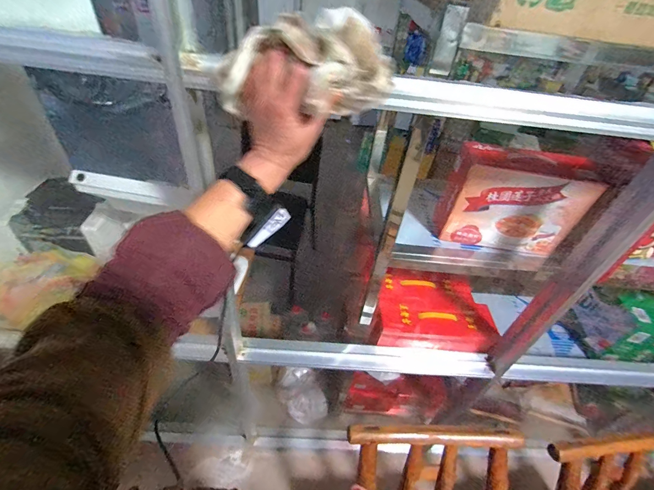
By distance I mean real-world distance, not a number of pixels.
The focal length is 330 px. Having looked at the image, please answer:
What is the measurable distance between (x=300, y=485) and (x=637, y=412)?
4.102 ft

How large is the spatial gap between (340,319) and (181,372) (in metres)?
0.668

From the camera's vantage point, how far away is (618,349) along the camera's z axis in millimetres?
1033

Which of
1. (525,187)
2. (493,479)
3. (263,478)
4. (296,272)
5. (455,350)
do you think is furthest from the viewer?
(296,272)

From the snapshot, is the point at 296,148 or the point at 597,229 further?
the point at 597,229

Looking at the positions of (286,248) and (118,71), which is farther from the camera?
(286,248)

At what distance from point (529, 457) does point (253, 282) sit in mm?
1353

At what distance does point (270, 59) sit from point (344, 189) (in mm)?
1310

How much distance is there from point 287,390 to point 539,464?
0.994 meters

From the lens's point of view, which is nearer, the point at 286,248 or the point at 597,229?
the point at 597,229

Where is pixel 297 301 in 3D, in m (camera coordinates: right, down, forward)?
(-0.137, 0.267, 1.546)

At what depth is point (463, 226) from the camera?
751 millimetres

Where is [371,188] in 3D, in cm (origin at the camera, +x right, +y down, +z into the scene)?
(12.9, -16.4, 94.2)

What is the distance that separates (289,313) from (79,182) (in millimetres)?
1046

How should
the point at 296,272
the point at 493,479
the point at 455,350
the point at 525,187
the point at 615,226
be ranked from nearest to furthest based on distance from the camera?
the point at 615,226 → the point at 525,187 → the point at 493,479 → the point at 455,350 → the point at 296,272

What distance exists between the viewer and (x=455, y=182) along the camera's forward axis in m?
0.731

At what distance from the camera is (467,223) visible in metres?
0.744

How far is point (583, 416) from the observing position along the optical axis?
132.0cm

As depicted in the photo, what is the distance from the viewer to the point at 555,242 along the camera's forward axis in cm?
75.3

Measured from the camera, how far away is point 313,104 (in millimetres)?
323

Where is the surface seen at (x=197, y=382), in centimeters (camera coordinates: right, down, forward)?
(-50.5, 53.4, 127.3)

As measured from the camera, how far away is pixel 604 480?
2.688 feet

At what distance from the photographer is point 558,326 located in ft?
3.825
